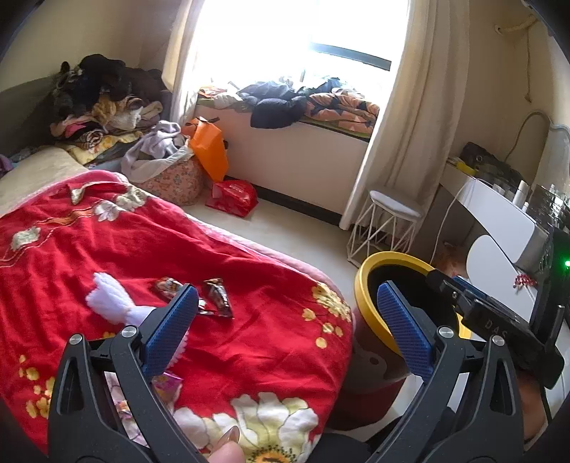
distance between the pink packet near [166, 386] and the surface at [379, 164]: 1291 mm
3D distance between the red floral blanket near [249, 285] and the dark wrapper near [219, 297]: 52 mm
farther of the surface at [160, 66] and the dark wrapper near [219, 297]: the surface at [160, 66]
